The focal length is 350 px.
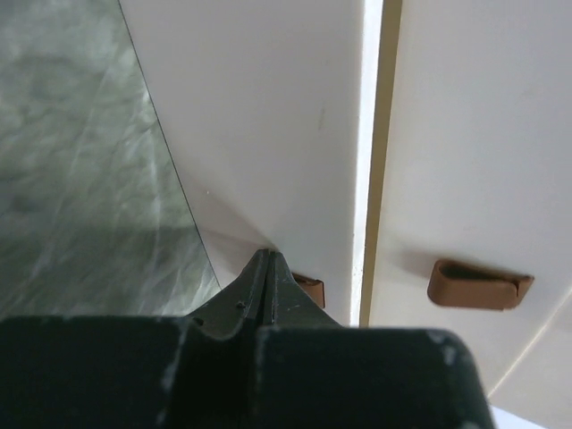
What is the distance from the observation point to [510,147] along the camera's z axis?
110 mm

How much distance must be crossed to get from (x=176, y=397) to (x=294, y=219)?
0.101 metres

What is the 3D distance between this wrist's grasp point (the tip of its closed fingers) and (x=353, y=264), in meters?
0.035

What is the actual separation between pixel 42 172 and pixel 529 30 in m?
0.136

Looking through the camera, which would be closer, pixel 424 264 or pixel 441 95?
pixel 441 95

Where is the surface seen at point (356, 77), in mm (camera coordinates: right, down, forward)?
(18, -35, 87)

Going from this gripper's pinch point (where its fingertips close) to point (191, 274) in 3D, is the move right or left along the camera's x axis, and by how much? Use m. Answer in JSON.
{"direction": "left", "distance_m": 0.039}

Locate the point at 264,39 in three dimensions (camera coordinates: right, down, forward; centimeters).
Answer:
(-0.5, -4.6, 9.1)

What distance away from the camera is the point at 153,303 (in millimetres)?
149

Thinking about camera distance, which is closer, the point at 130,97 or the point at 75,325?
the point at 75,325

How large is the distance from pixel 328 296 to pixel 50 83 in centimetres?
12.7

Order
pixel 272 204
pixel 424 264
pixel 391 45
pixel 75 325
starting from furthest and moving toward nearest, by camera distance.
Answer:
pixel 424 264 → pixel 272 204 → pixel 391 45 → pixel 75 325

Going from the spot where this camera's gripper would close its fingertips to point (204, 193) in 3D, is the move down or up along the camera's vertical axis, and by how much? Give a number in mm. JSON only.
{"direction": "up", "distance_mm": 27}

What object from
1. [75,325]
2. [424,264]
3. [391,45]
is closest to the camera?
[75,325]

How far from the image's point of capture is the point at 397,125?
0.122m

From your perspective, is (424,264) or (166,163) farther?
(424,264)

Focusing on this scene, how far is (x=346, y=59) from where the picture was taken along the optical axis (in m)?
0.085

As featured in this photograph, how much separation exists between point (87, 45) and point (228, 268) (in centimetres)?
11.3

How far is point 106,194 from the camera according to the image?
11.6cm

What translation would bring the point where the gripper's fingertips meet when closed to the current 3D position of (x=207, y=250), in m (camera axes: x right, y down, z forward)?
(-0.032, -0.001, 0.025)

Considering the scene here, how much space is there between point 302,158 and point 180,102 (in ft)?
0.151

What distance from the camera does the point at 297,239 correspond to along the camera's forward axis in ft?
0.458

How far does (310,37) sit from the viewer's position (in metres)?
0.085

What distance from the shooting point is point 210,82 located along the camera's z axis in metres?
0.107

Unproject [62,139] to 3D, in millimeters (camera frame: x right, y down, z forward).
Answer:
(-63, -22, 99)

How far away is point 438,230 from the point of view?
14.2 centimetres
